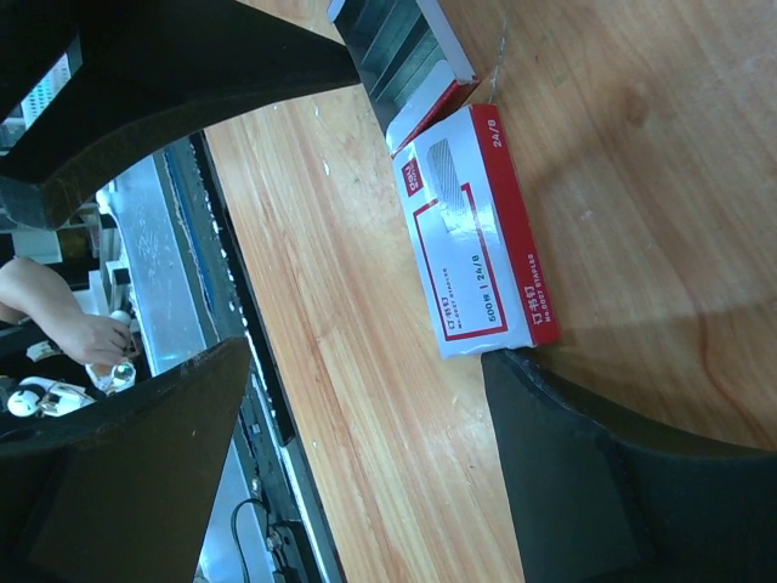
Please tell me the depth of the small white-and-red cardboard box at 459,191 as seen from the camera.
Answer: 135 mm
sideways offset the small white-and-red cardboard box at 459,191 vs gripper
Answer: right: 28 mm
